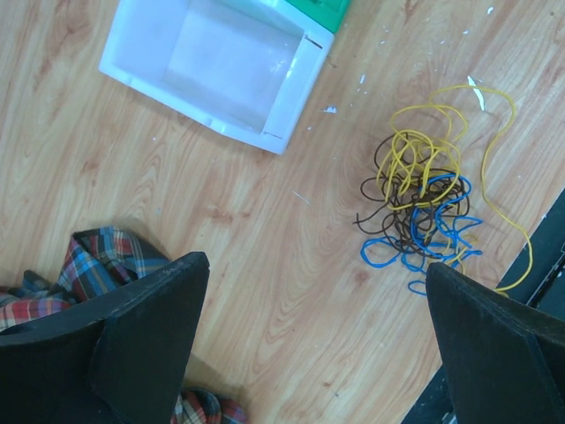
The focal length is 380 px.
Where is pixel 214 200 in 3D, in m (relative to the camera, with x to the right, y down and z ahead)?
(-0.074, -0.012, 0.436)

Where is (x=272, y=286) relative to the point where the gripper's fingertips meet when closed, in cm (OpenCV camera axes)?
(-2.4, 6.3, 27.7)

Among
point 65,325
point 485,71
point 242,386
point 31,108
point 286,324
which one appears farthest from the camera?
point 31,108

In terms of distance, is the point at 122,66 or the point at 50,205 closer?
the point at 122,66

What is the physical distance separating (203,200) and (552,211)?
0.356m

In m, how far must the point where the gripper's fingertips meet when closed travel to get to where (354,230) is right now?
0.247

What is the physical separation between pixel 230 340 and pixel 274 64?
31.0 cm

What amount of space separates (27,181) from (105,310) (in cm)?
52.1

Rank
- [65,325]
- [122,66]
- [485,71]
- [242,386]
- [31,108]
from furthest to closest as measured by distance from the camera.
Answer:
[31,108]
[242,386]
[122,66]
[485,71]
[65,325]

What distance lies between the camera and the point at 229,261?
1.440ft

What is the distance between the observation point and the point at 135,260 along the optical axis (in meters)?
0.431

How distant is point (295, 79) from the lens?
0.347m

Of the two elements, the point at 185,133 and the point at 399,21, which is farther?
the point at 185,133

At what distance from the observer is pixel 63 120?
19.26 inches

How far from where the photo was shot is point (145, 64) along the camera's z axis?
400 mm

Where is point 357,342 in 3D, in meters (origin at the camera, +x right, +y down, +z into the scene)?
(0.080, 0.140, 0.401)

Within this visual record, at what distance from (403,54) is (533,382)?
0.343 m

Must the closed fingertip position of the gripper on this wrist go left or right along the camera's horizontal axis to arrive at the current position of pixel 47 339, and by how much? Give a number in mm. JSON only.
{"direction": "left", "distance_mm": 52}

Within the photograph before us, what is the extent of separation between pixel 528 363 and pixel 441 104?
32.1cm

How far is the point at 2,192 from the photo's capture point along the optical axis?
53.6 cm

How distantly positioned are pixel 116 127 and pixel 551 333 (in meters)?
0.481

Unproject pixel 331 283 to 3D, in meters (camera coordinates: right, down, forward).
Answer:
(0.053, 0.076, 0.402)

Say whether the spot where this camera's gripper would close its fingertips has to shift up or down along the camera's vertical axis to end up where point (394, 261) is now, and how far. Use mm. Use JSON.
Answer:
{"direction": "down", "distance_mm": 29}

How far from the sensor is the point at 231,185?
0.426 metres

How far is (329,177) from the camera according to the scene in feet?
1.278

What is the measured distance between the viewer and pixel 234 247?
435mm

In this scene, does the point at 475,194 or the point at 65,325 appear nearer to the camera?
the point at 65,325
